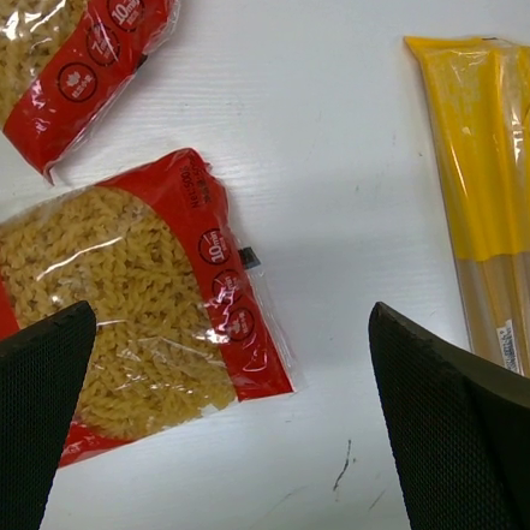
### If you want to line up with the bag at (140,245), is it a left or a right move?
Left.

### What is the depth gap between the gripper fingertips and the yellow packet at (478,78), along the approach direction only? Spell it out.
Twenty centimetres.

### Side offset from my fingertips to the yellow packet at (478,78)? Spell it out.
Right by fifteen centimetres.

